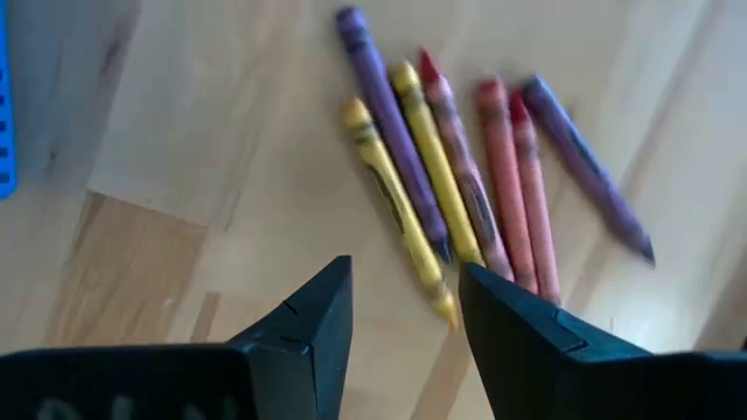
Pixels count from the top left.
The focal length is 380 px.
Question: When passing the yellow crayon at (358,121) over to the purple crayon at (543,105), does the object travel rightward in the photo?
Answer: yes

Question: If a robot that mixes up left and right were told to grab the one on the right in this view, which of the yellow crayon at (358,121) or the red crayon at (491,91) would it grab?
Answer: the yellow crayon

